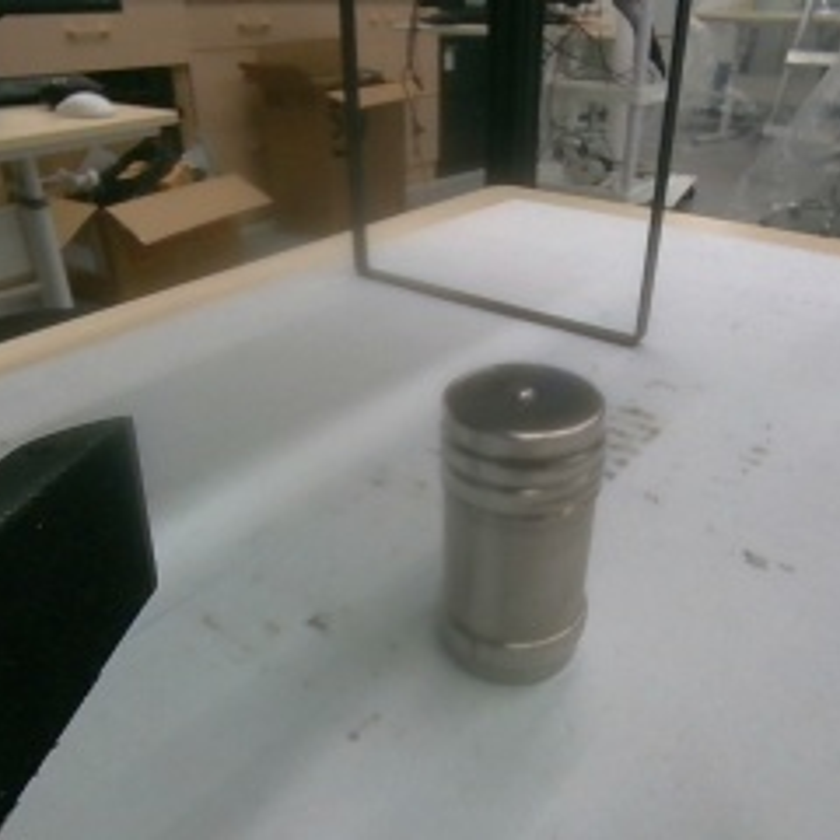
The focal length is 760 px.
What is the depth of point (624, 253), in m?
0.550
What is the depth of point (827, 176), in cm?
273.3
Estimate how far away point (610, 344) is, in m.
0.407
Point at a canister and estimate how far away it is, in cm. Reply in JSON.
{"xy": [519, 526], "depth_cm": 18.2}
